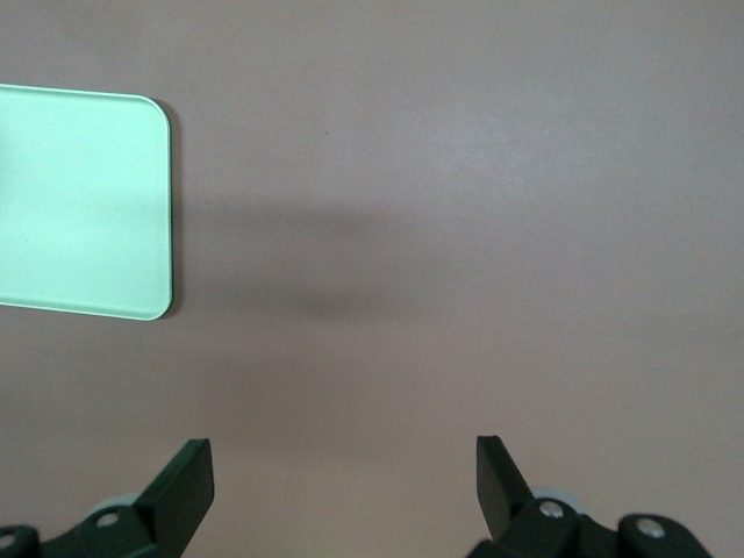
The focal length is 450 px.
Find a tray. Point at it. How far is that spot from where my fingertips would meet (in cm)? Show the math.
Where the fingertips would meet: pixel (345, 444), depth: about 16.4 cm
Tray: pixel (84, 156), depth: about 52.7 cm
Ahead = object depth - fingertip depth = 52.7 - 16.4 = 36.3 cm
Right of the fingertips: about -33.3 cm
Down from the fingertips: about -20.7 cm
Straight-line distance = sqrt(ahead^2 + right^2 + down^2) = sqrt(36.3^2 + (-33.3)^2 + (-20.7)^2) = 53.4 cm
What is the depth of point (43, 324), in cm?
58.1
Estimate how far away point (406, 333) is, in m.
0.54
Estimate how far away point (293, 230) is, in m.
0.53
